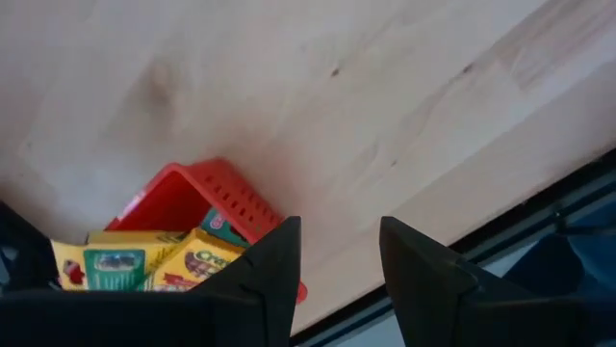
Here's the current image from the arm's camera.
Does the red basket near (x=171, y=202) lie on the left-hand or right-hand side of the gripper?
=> left
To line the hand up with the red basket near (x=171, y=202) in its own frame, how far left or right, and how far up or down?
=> 0.106 meters left, then 0.034 meters down.
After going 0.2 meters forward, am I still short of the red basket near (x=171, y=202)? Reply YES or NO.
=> NO.
